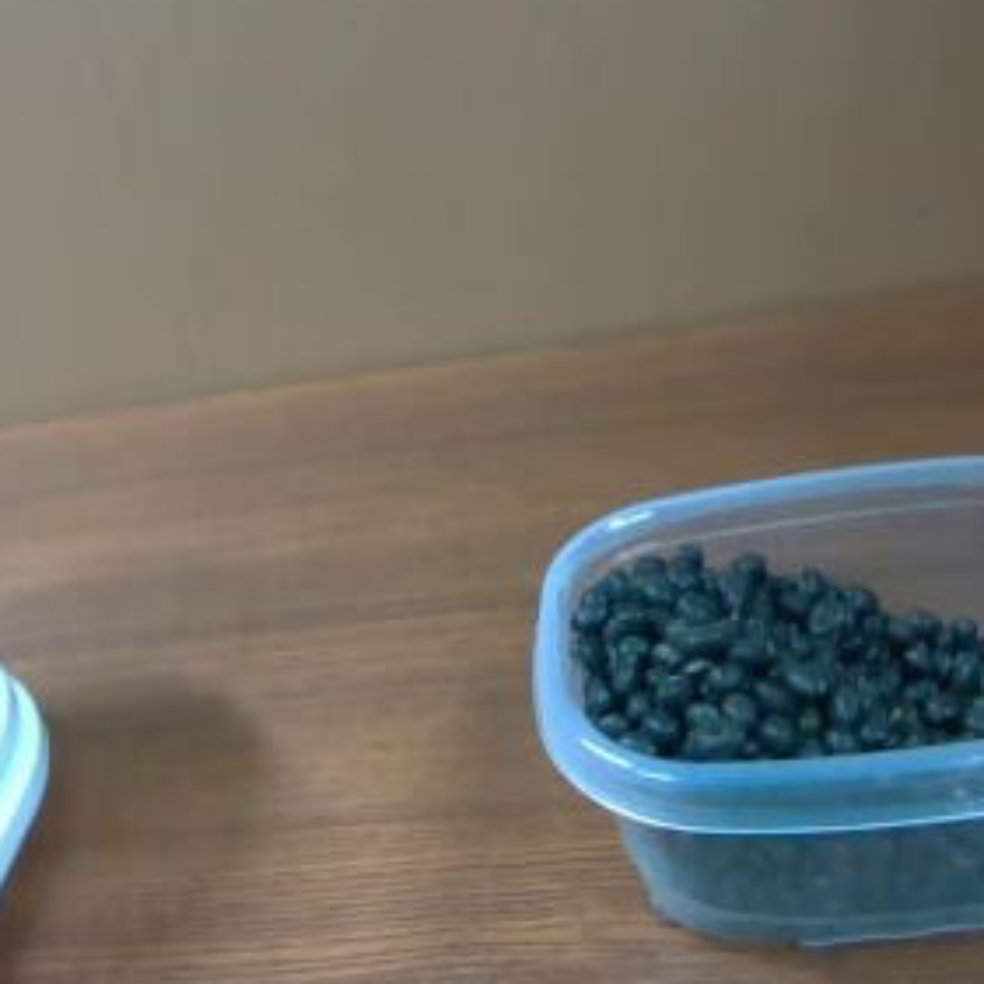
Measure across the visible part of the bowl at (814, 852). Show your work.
True size ≈ 12.2 cm
Edges: (863, 467), (926, 932)
Apparent size = √((926 - 863)² + (932 - 467)²) = 469 px
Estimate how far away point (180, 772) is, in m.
0.375
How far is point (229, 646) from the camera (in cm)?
43.2
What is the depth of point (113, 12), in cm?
56.9
